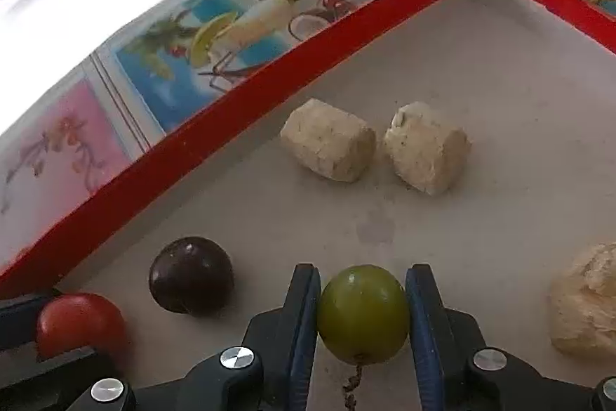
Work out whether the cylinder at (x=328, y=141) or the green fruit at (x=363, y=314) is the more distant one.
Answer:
cylinder
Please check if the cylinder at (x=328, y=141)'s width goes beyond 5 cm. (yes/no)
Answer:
No
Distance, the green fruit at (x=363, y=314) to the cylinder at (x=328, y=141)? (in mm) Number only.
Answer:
59
